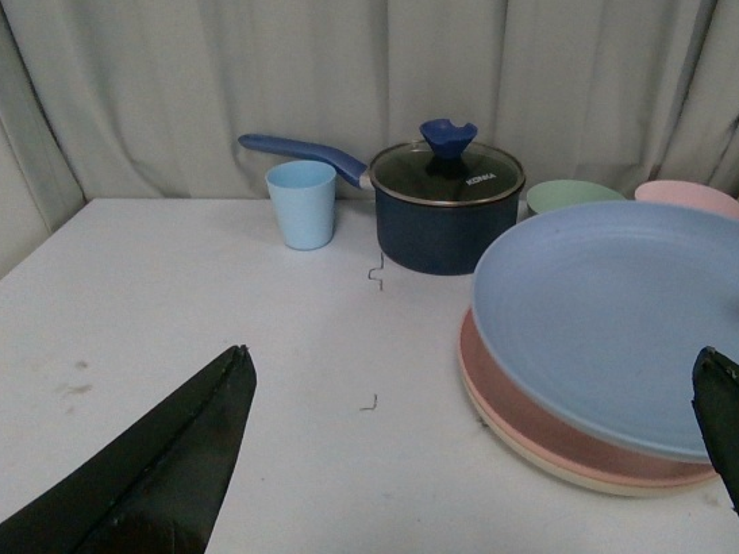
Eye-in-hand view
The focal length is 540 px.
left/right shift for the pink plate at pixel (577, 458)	right 99 millimetres
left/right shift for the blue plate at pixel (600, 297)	right 133 millimetres
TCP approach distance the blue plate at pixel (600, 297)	252 millimetres
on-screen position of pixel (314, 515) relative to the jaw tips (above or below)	below
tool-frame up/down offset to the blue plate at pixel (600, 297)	down 173 millimetres
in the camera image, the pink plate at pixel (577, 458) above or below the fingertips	below
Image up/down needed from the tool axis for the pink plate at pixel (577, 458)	down
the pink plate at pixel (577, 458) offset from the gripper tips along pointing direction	154 millimetres
